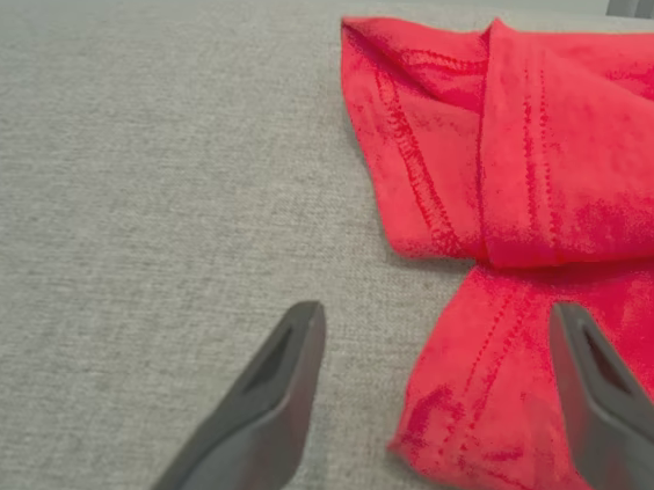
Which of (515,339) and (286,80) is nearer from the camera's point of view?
(515,339)

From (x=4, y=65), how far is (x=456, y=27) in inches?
7.68

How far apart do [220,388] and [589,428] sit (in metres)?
0.083

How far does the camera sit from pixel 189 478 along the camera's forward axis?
0.070m

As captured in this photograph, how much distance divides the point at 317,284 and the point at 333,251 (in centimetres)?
1.2

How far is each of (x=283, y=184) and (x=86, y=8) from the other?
18.5 centimetres

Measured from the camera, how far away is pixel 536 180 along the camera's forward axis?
13.8 cm

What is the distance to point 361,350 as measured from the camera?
133 mm

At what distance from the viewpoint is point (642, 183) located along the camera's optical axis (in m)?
0.129

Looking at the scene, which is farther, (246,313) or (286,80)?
(286,80)

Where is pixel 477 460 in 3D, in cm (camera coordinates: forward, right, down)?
(10.7, 3.0, 4.3)

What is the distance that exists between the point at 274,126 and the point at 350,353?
0.328ft

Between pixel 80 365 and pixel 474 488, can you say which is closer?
pixel 474 488

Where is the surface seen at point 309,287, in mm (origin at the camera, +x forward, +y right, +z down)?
(148, -4, 11)

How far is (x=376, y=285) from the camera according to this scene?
147mm

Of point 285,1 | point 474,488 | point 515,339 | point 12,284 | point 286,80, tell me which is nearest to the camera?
point 474,488

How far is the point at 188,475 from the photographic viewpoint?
0.071 m

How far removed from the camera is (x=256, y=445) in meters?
0.075

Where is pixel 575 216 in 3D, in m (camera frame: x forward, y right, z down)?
(0.130, 0.060, -0.007)

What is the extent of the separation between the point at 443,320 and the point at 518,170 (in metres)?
0.044

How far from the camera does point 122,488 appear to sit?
11.7 centimetres

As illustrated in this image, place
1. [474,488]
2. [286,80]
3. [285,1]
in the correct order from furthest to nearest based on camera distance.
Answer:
[285,1] > [286,80] > [474,488]

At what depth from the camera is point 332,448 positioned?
0.384 feet
